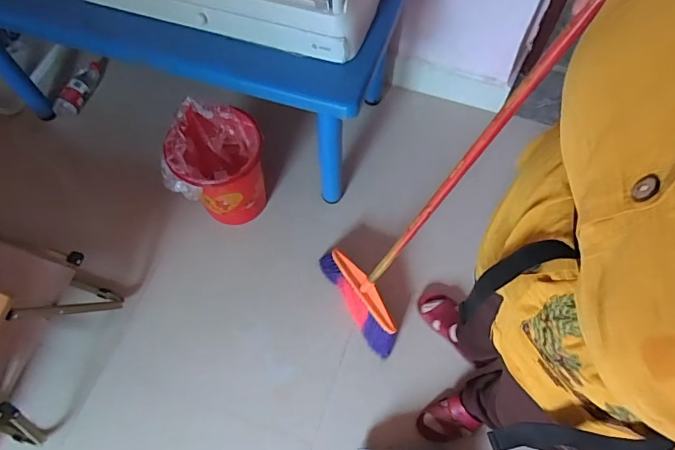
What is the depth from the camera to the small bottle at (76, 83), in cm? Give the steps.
Edge pixels: (101, 58), (59, 115)
Actual size across the view ≈ 24.3 cm
Apparent size = √((101 - 59)² + (115 - 58)²) = 71 px
Focal length ≈ 450 px
Depth = focal length × actual size / apparent size = 450 × 24.3 / 71 = 154.0 cm
